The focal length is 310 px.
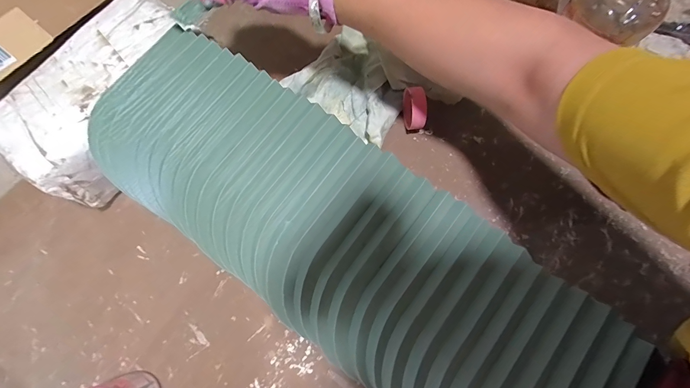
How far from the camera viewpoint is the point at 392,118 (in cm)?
39.8

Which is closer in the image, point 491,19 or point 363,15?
point 491,19

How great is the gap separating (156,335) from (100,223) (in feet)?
0.52

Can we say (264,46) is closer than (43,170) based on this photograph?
No

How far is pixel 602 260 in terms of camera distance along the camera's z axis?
35.1 cm

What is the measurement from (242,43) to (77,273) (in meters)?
0.37

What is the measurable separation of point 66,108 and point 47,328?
253 millimetres

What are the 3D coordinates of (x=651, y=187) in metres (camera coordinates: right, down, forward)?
(0.176, -0.004, 0.177)

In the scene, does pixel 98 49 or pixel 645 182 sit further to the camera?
pixel 98 49

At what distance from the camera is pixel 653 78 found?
18.1 cm

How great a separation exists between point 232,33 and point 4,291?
43.7 cm

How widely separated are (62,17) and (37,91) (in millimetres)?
206

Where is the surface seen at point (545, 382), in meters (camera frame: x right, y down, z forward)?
(0.163, 0.153, 0.250)

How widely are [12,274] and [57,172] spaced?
0.583ft

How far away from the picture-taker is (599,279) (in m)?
0.35

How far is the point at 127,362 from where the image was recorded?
340 mm

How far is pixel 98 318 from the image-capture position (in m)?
0.35

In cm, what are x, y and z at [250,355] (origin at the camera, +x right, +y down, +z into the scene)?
(-10.3, 17.5, 33.5)

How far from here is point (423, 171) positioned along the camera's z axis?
39.1cm

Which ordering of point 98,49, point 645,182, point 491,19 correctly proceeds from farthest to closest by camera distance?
point 98,49
point 491,19
point 645,182

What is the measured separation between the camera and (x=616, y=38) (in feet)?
0.89

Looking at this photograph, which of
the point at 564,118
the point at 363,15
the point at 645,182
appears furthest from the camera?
the point at 363,15

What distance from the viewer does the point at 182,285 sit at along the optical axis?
360mm
